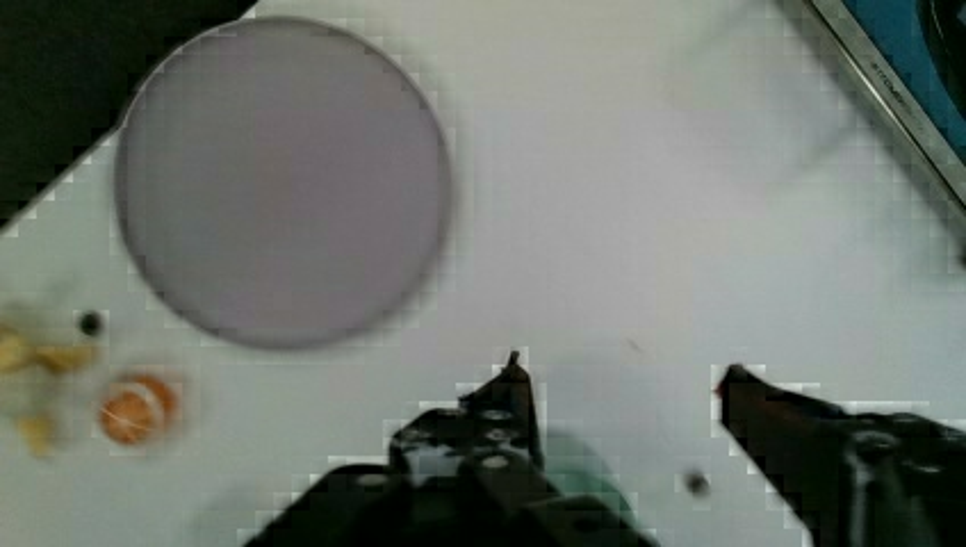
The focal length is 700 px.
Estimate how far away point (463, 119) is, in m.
0.537
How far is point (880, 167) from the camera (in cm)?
53.8
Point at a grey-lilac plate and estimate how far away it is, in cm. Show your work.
Position in the image: (283, 178)
Edge pixels: (115, 182), (449, 182)
Size in pixels = 449 − 115 = 334 px
Actual size ≈ 24.8 cm
Distance = focal length × actual size ÷ size in pixels = 700 × 24.8 ÷ 334 = 52.0 cm
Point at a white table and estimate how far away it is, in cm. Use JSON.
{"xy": [636, 206], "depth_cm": 54.0}
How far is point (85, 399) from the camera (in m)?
0.539
